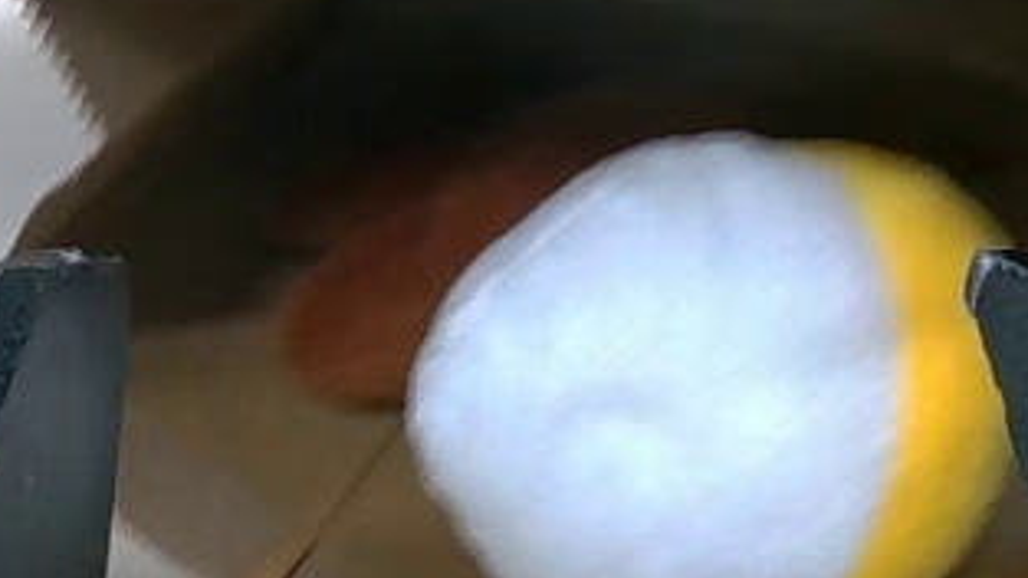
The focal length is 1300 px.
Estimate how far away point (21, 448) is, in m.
0.072
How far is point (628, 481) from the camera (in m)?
0.153
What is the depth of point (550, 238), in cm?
16.9
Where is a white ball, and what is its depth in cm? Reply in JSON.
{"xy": [655, 389], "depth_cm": 15.4}
